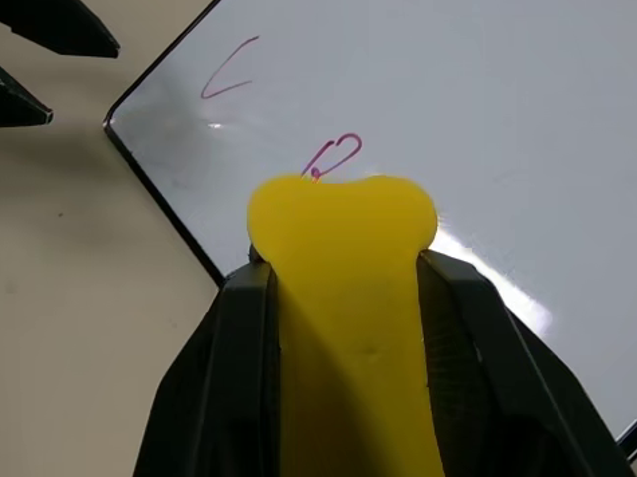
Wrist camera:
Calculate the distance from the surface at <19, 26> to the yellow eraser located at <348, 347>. 9.3in
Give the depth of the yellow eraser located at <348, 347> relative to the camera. Around 3.6in.
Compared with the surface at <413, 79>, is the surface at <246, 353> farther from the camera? no
